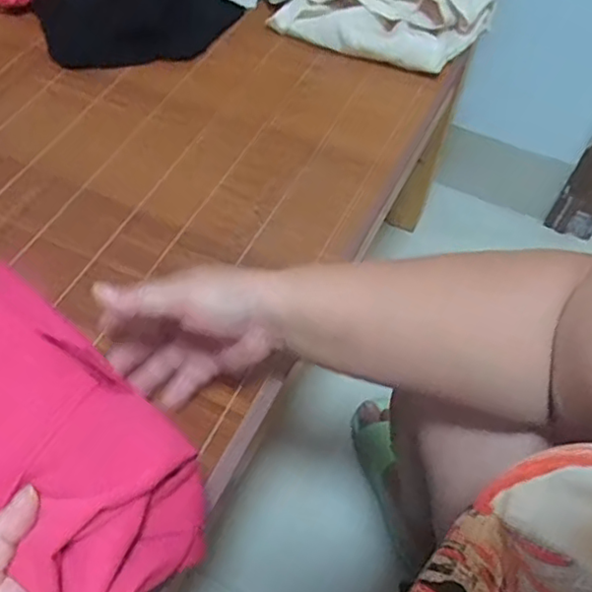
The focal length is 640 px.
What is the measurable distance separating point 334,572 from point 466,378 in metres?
0.495

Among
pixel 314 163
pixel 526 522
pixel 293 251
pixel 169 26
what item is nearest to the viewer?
pixel 526 522

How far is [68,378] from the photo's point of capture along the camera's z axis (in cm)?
34.2

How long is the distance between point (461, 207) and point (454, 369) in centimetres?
93.6

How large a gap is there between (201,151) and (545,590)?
52.4cm

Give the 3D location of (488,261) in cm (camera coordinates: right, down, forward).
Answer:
(12.1, -2.1, 41.3)

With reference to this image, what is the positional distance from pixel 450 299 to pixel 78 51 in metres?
0.642

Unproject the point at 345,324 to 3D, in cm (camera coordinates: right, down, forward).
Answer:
(3.1, 1.8, 40.6)

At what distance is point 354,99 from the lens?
73.5cm

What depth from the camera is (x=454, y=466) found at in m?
0.481

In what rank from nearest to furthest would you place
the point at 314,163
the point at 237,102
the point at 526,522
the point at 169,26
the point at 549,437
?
the point at 526,522 < the point at 549,437 < the point at 314,163 < the point at 237,102 < the point at 169,26

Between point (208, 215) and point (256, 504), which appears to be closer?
point (208, 215)

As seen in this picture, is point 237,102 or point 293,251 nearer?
point 293,251

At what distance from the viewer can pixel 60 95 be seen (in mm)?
701

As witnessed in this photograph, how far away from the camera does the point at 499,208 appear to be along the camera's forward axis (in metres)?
1.260

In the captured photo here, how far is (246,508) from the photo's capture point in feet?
2.639

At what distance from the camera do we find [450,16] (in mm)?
748

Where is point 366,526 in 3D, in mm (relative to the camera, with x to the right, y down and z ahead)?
(90, 295, 815)

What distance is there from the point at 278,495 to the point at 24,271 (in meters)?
0.435

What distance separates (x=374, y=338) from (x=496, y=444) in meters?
0.132

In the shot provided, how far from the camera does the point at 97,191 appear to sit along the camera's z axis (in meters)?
0.618

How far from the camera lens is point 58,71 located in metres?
0.723

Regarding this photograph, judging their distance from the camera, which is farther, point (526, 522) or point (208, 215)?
point (208, 215)
